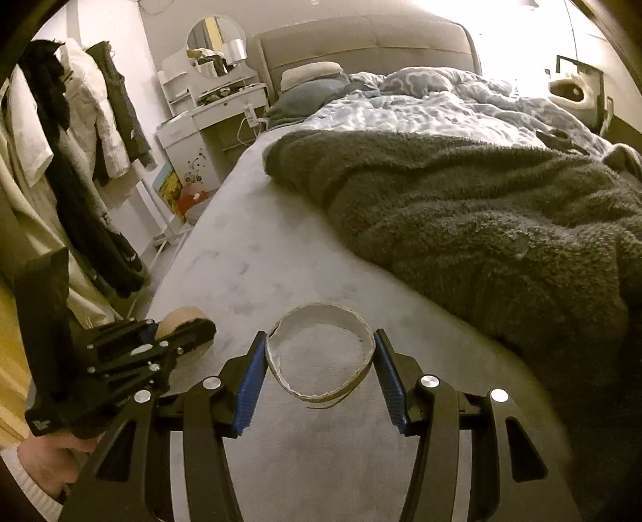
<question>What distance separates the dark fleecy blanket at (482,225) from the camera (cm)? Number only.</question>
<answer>14</answer>
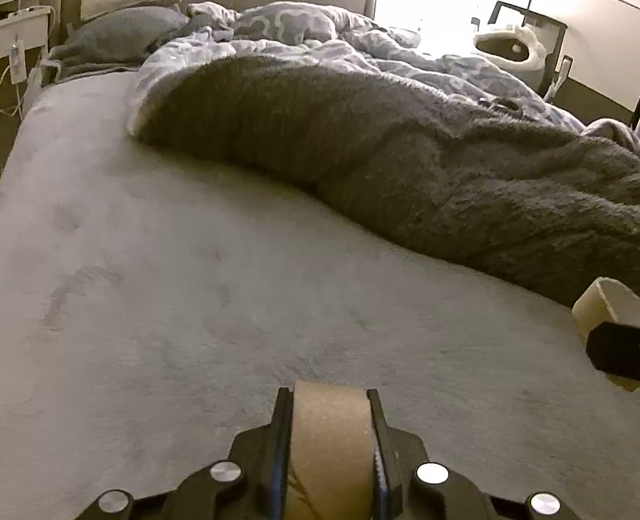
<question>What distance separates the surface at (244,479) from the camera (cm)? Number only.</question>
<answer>7</answer>
